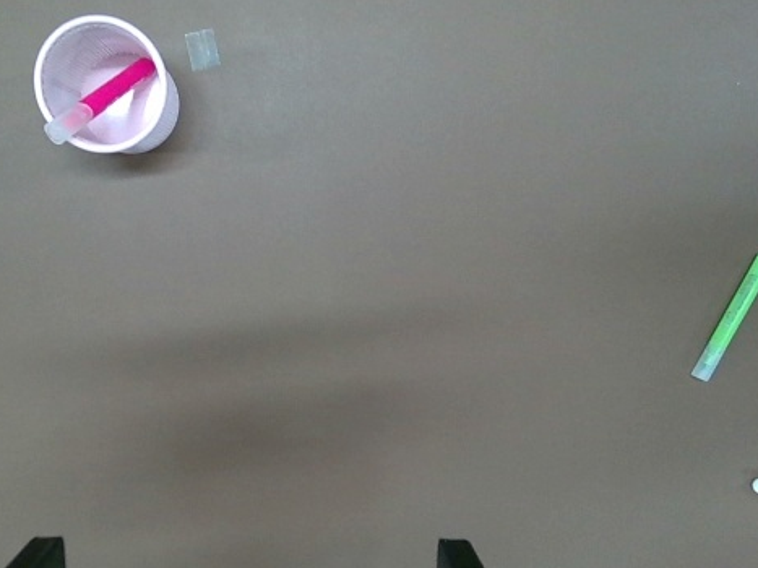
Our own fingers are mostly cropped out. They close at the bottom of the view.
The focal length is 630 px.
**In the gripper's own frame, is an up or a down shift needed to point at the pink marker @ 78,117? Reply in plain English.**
In the end effector's frame, pointing straight at the pink marker @ 78,117 requires the gripper to move up.

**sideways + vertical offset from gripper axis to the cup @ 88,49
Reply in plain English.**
The in-plane displacement from the gripper axis to the cup @ 88,49 amounts to 143 mm to the left and 233 mm up.

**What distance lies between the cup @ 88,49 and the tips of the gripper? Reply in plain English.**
The distance separating the cup @ 88,49 from the fingertips is 422 mm.

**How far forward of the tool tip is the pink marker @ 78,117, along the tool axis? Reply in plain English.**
Depth-wise, along the approach, the pink marker @ 78,117 lies in front of the fingers by 283 mm.

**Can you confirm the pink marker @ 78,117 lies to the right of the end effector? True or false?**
false

